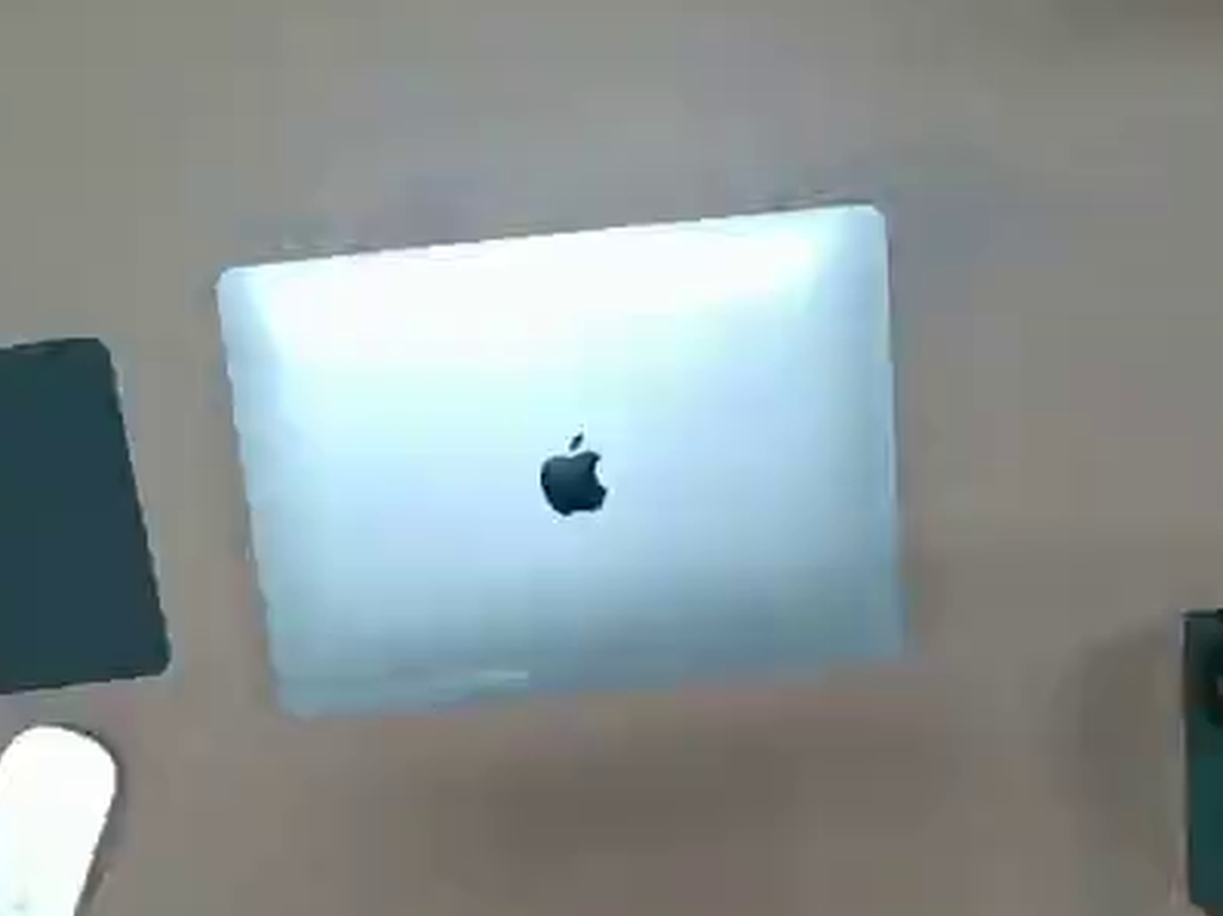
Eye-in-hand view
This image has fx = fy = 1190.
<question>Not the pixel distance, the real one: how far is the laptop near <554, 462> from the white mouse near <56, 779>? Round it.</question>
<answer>approx 29 cm</answer>
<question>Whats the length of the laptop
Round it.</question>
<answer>I make the laptop about 31 cm.</answer>
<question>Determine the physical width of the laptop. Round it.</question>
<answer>Just about 21 cm.</answer>
